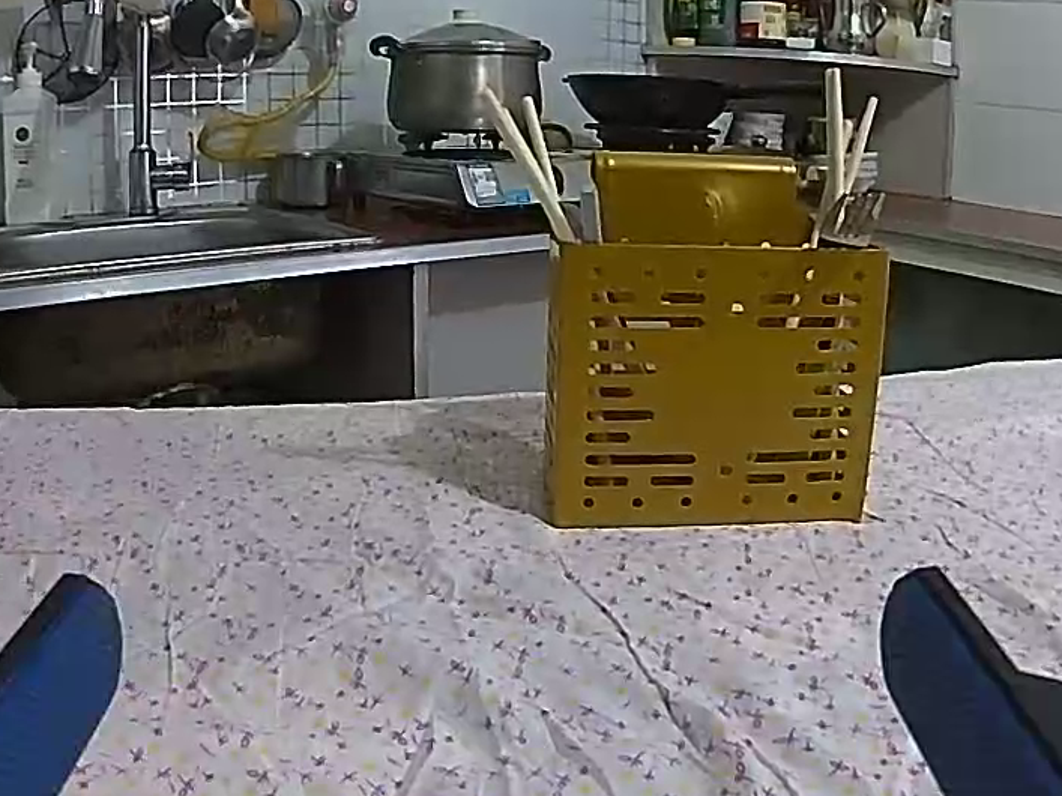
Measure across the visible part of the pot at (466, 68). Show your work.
Physical span ≈ 26.5 cm
Edges: (386, 94), (551, 52)
Apparent span = √((551 - 386)² + (94 - 52)²) = 170 px
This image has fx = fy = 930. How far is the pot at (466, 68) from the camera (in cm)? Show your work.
Depth = focal length · physical span / apparent span = 930 · 26.5 / 170 = 145.0 cm
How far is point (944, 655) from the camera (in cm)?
9.2
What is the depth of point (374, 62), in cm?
168.3
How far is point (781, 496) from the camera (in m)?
0.414
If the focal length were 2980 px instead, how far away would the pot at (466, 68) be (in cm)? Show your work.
Depth = focal length · physical span / apparent span = 2980 · 26.5 / 170 = 464.5 cm
